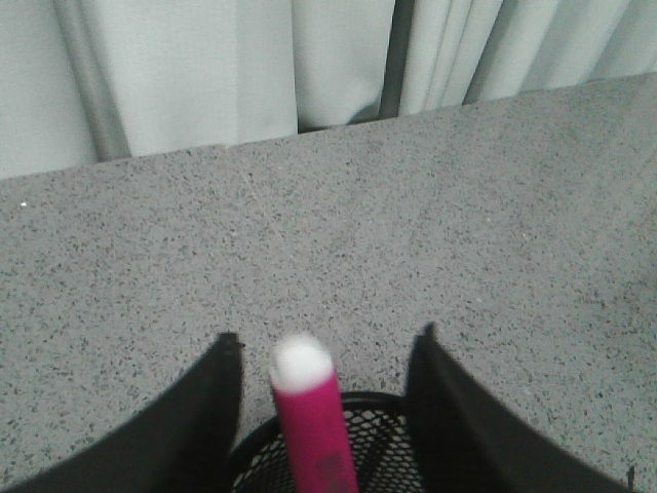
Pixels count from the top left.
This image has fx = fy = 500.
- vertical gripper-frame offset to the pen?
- For the arm to point straight at the pen, its up/down shift in the gripper's own frame is 0.8 centimeters down.
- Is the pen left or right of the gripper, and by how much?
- To line the gripper up with the pen, it needs to move 0.4 centimeters left.
